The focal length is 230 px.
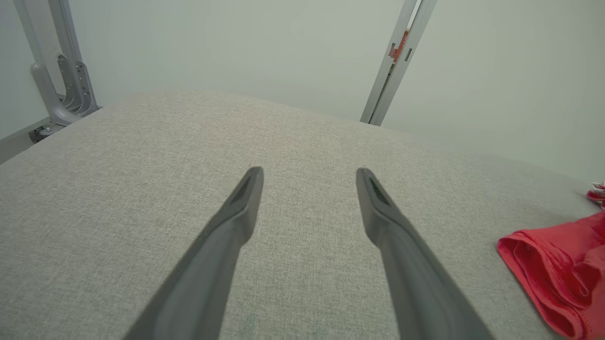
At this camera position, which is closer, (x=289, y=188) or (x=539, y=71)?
(x=289, y=188)

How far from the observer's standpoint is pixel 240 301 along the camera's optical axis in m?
0.167

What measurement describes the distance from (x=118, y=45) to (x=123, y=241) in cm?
84.7

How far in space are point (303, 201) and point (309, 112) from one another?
0.256 metres

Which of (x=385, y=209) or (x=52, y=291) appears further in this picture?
(x=52, y=291)

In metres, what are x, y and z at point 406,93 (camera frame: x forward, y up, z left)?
(0.735, 0.221, -0.333)

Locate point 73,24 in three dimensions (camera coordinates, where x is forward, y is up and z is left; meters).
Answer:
(0.698, 0.447, 0.748)

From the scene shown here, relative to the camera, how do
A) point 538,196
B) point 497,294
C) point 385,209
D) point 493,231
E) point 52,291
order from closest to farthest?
point 385,209, point 52,291, point 497,294, point 493,231, point 538,196

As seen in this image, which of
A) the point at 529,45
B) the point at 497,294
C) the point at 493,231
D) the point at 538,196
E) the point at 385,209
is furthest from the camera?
the point at 529,45

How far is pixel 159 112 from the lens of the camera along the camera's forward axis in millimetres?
350

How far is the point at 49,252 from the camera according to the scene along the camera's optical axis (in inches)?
6.44

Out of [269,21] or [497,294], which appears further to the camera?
[269,21]

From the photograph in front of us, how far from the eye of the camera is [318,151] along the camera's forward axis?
0.332m

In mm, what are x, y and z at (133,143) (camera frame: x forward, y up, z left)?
(276, 22, 208)

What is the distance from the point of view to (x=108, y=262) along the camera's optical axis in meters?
0.168

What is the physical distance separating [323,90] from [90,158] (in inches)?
25.02

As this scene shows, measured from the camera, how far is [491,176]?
0.386 m

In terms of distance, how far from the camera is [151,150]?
0.890 ft

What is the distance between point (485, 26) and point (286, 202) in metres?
0.763

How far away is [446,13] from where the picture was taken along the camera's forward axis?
605mm

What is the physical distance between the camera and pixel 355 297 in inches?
7.24

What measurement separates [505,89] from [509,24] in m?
0.192

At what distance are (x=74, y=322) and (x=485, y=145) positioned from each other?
1.061 metres
